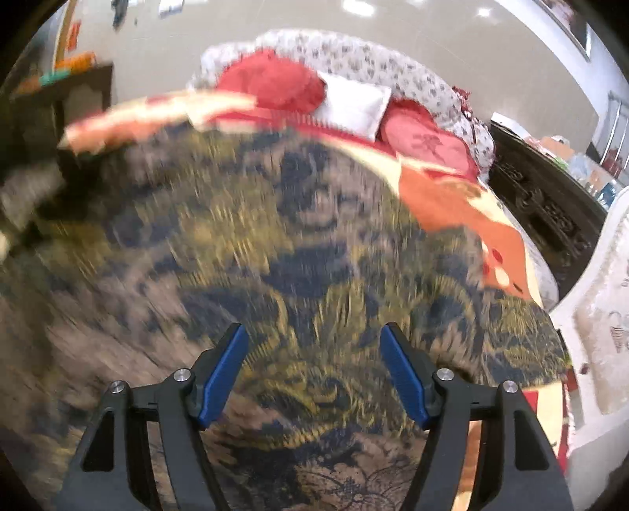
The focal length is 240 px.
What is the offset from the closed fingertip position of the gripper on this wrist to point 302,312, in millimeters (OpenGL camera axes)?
(-9, 4, -31)

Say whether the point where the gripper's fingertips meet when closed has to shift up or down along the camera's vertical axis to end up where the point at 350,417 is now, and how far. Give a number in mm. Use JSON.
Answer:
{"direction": "down", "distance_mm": 52}

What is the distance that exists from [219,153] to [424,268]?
0.243 metres

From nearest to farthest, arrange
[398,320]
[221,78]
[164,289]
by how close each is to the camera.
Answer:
[164,289] → [398,320] → [221,78]

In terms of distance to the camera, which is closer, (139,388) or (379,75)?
(139,388)

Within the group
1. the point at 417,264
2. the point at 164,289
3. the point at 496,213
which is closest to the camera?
the point at 164,289

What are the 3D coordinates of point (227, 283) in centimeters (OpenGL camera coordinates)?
(-6.0, -1.4, -16.0)

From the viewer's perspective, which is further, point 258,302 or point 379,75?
point 379,75

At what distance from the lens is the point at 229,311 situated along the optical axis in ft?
0.484

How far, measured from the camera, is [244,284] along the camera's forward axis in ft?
0.535

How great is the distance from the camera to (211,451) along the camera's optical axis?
0.083m

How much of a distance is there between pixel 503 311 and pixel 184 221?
371 mm

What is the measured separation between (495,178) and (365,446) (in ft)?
4.287

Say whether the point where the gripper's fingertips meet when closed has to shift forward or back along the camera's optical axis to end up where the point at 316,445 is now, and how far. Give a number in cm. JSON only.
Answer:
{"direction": "back", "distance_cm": 3.9}

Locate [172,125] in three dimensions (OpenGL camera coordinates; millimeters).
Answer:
(-187, 182, -239)

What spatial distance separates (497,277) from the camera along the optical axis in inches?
9.87

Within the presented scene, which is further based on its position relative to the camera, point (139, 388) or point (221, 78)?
point (221, 78)

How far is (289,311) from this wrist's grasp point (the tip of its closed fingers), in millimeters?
35

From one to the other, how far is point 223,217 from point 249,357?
12.5 cm

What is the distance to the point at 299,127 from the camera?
0.328m

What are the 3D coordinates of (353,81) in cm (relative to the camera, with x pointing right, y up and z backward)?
(13.7, 64.9, -67.8)

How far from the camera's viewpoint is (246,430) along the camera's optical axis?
93 mm

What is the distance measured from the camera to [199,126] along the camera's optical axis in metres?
0.248

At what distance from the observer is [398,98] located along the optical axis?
70.3cm

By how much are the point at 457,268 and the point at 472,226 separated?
0.193 m

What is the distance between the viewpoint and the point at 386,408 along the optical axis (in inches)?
5.02

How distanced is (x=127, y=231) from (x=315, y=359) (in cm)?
19.7
